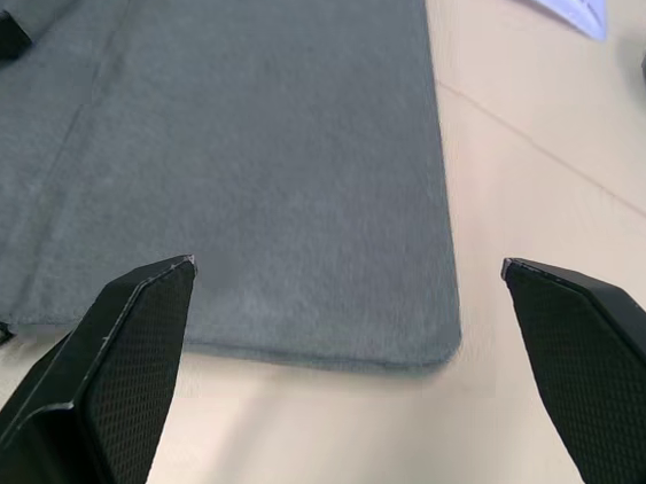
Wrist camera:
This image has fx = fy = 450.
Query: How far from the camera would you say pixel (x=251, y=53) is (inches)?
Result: 10.4 in.
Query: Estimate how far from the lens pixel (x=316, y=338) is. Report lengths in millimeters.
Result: 200 mm.
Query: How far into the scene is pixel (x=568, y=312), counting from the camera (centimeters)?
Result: 8.0 cm.
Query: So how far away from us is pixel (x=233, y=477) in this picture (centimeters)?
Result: 17.8 cm.
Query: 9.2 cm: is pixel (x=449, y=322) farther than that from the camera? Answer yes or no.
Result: Yes.
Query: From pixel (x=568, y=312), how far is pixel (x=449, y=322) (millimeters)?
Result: 143 mm.
